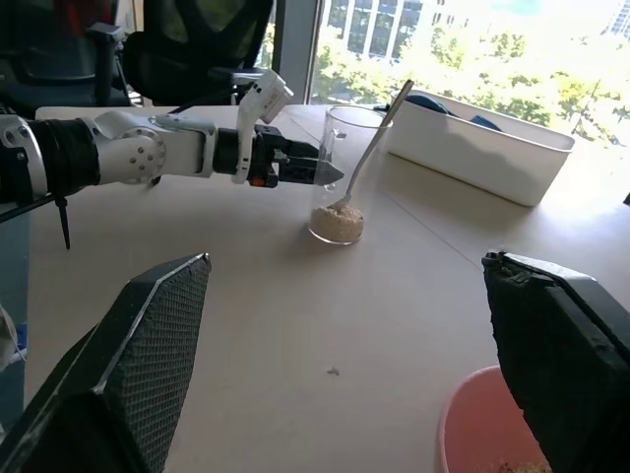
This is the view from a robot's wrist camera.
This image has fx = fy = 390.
Operator: Which is farther out, the spot at pixel (135, 435) or the spot at pixel (585, 233)?
Robot: the spot at pixel (585, 233)
Operator: Depth-wise, which is further back, the spot at pixel (552, 236) or the spot at pixel (206, 148)?
Robot: the spot at pixel (552, 236)
Operator: If you stretched a string from the spot at pixel (206, 148) straight to the spot at pixel (351, 196), how long would it be? Use cm. Roughly is fine. Say it as you would aloud.
Robot: fifteen centimetres
Operator: Does the camera see the spot at pixel (113, 29) at a greater distance than the spot at pixel (351, 196)?
Robot: yes
Operator: I'm wondering how far the spot at pixel (113, 29) is from the spot at pixel (94, 37). Use cm. Roughly is fine. Say it as you would aloud.
Robot: six centimetres
Operator: Estimate the distance from the camera to the spot at pixel (94, 37). Use cm. Roughly is fine. Say it as you would aloud.
Robot: one hundred centimetres
